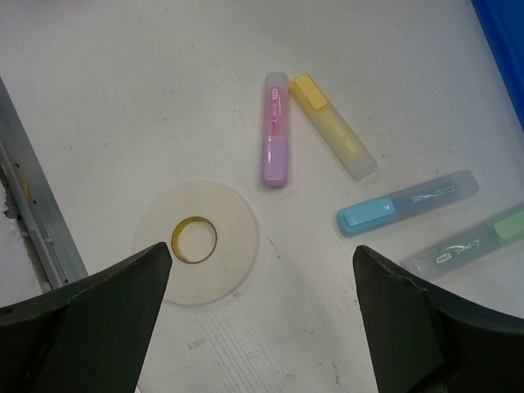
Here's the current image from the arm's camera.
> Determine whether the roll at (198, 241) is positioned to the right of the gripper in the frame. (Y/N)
N
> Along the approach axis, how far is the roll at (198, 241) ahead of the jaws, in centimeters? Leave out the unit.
9.4
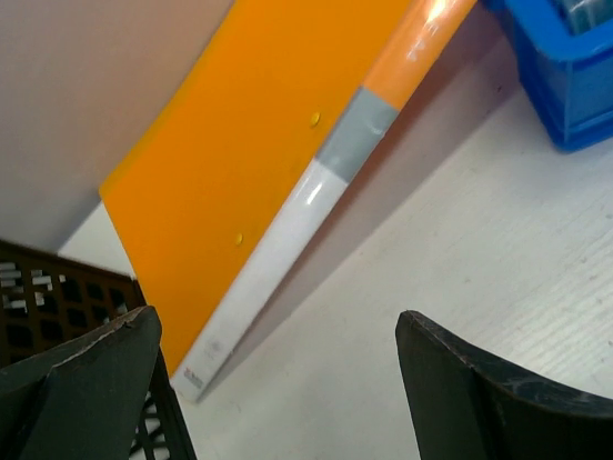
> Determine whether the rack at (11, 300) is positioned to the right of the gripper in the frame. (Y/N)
N
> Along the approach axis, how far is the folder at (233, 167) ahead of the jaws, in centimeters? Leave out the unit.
15.7
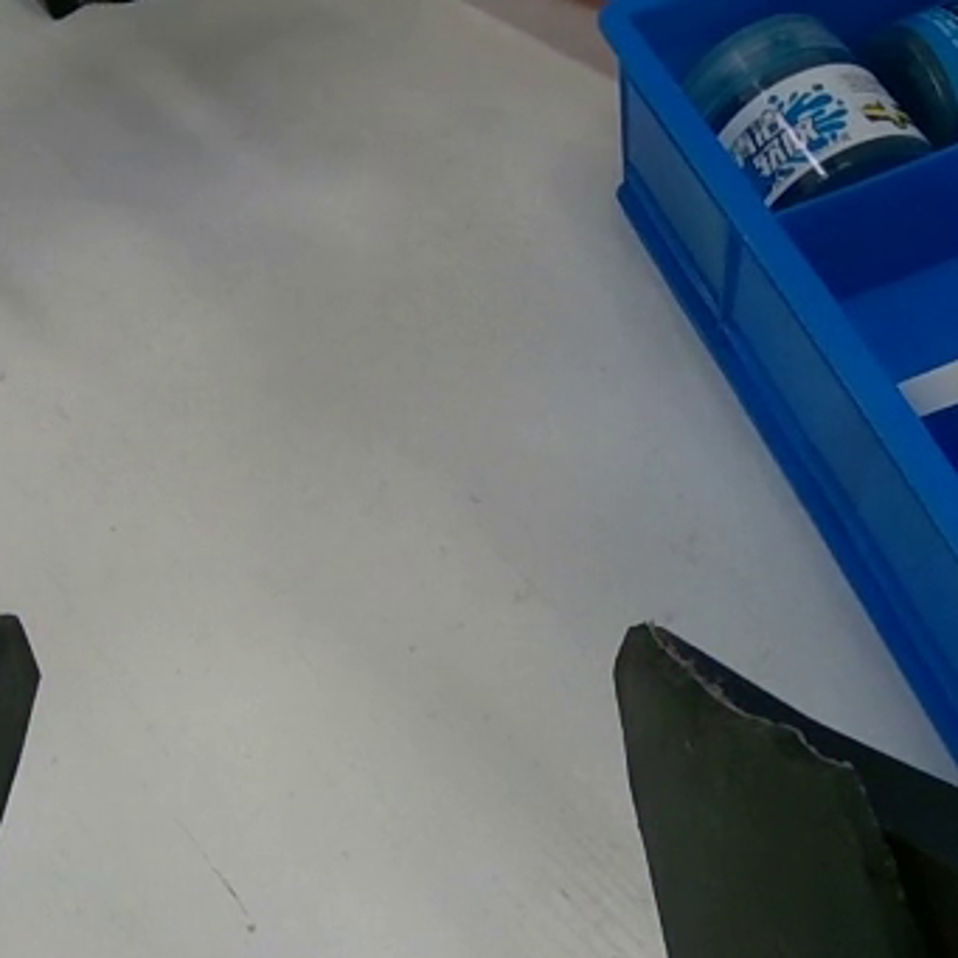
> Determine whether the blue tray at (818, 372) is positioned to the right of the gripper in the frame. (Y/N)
Y
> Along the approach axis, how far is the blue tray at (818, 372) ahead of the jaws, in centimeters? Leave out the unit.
14.4
